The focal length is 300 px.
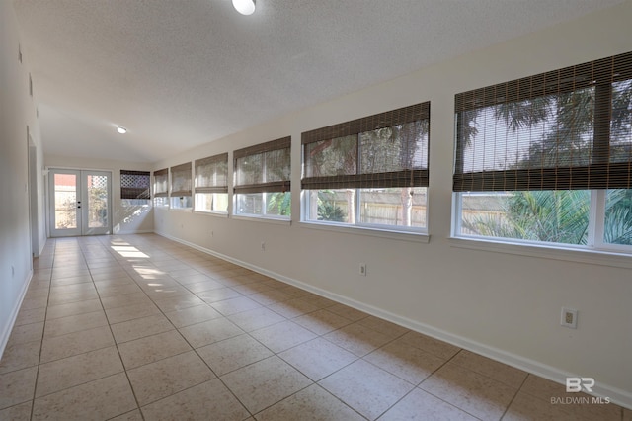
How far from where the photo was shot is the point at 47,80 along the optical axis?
4.60m

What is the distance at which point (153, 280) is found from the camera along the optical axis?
168 inches

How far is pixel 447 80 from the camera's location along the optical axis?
8.27 feet

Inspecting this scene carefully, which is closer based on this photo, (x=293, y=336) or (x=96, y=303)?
(x=293, y=336)

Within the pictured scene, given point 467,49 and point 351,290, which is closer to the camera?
point 467,49

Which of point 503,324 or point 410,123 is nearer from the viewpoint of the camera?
point 503,324

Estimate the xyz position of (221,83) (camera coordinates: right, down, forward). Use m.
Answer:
(-1.17, -1.58, 3.72)

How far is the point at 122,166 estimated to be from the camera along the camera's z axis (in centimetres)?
905

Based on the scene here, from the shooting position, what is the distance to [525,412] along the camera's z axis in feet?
5.67

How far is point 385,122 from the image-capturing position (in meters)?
2.97

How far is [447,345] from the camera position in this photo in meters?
2.48

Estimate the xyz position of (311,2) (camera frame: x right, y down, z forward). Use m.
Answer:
(-0.03, -1.57, 2.26)

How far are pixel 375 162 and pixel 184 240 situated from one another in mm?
6003

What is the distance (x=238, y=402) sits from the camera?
69.9 inches

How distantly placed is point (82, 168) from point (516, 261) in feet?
33.9

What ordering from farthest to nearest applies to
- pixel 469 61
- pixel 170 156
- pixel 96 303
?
pixel 170 156
pixel 96 303
pixel 469 61

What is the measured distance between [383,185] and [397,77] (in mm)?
1030

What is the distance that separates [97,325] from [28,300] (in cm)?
134

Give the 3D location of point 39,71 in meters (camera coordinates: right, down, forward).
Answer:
(-3.97, -2.00, 4.30)

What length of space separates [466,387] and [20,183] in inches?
193

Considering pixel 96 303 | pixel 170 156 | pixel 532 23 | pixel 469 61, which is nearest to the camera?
pixel 532 23

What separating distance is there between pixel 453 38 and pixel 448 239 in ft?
5.17

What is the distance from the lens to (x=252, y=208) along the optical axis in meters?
5.17
